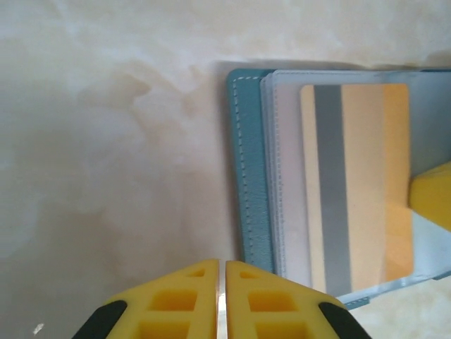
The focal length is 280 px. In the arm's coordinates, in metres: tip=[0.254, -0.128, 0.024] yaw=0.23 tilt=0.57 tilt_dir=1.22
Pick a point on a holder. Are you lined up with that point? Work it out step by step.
Holder: pixel (250, 176)
Going straight down, the gripper lands at: (211, 261)
Offset right in the image: about 0.013 m
Offset up in the image: about 0.033 m
Image right, in the arm's axes = (cos(yaw), sin(yaw)) = (cos(0.23), sin(0.23)) = (0.974, 0.228)
Image up, in the arm's axes = (-sin(yaw), cos(yaw)) = (-0.228, 0.974)
Move = offset right * image right + offset up * image up = 0.013 * (0.974, 0.228) + 0.033 * (-0.228, 0.974) = (0.005, 0.035) m
Goal = tip + move = (0.254, -0.128) + (0.005, 0.035) = (0.259, -0.093) m
Distance to move = sqrt(0.005^2 + 0.035^2) = 0.035 m
Lined up (within 0.02 m)? 0.035 >= 0.02, so no
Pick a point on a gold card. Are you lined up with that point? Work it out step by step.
Gold card: pixel (363, 176)
Going straight down, the gripper lands at: (211, 261)
Offset right in the image: about 0.064 m
Offset up in the image: about 0.032 m
Image right, in the arm's axes = (cos(yaw), sin(yaw)) = (cos(0.23), sin(0.23)) = (0.974, 0.228)
Image up, in the arm's axes = (-sin(yaw), cos(yaw)) = (-0.228, 0.974)
Move = offset right * image right + offset up * image up = 0.064 * (0.974, 0.228) + 0.032 * (-0.228, 0.974) = (0.055, 0.046) m
Goal = tip + move = (0.254, -0.128) + (0.055, 0.046) = (0.309, -0.082) m
Distance to move = sqrt(0.055^2 + 0.046^2) = 0.072 m
Lined up (within 0.02 m)? 0.072 >= 0.02, so no
